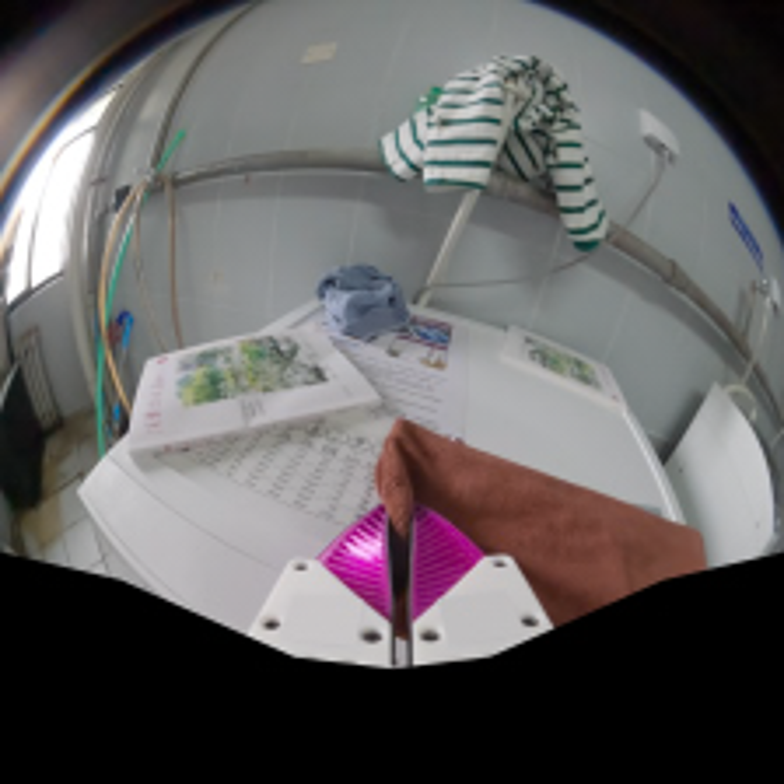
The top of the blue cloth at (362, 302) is 5.7 centimeters above the tabletop.
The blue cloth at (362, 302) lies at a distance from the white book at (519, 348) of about 26.8 centimeters.
